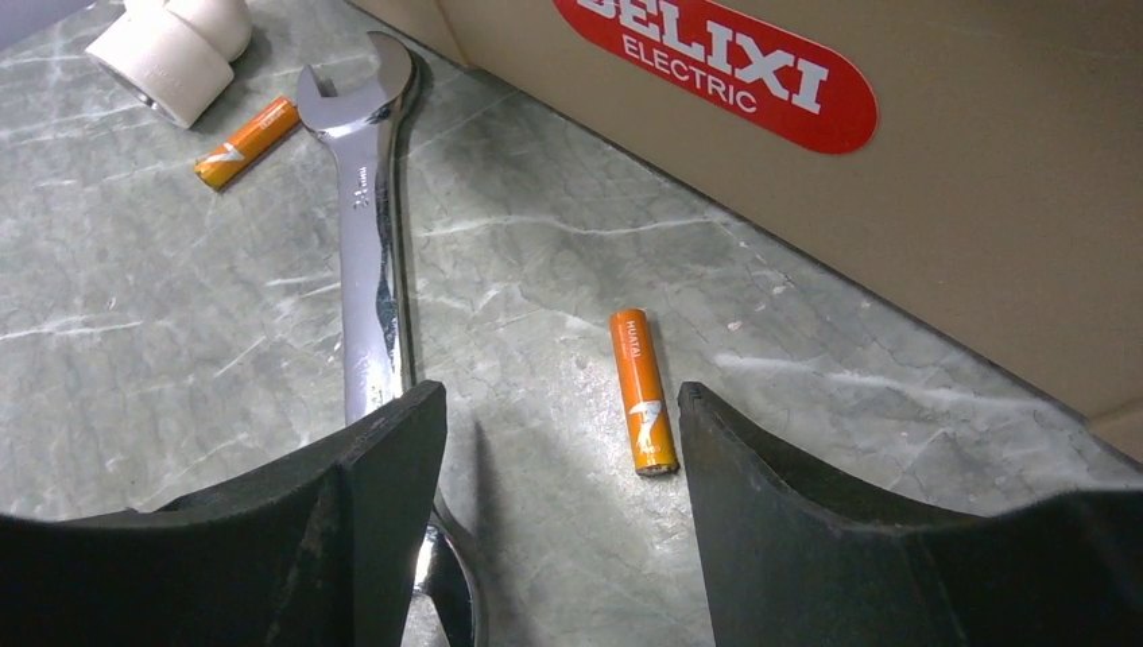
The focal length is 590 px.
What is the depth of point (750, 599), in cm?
8.5
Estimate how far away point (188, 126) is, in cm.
22.9
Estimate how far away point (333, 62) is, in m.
0.235
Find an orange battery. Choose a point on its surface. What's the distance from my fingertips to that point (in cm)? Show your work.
Where the fingertips would meet: at (559, 394), depth: about 14.9 cm
Orange battery: at (644, 403), depth: about 14.7 cm
Ahead = object depth - fingertip depth = 14.7 - 14.9 = -0.2 cm
Right of the fingertips: about 2.2 cm
Down from the fingertips: about 0.2 cm
Total distance = sqrt(ahead^2 + right^2 + down^2) = sqrt((-0.2)^2 + 2.2^2 + 0.2^2) = 2.2 cm
